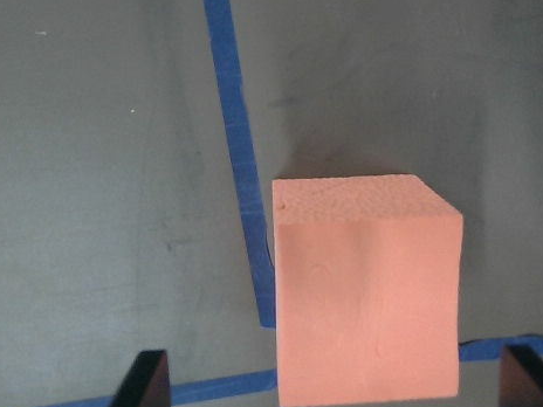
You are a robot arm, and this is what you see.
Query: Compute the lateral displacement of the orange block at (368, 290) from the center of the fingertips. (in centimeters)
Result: From here, 1.2 centimeters to the right.
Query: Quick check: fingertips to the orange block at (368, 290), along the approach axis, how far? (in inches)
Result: That'd be 0.5 inches.
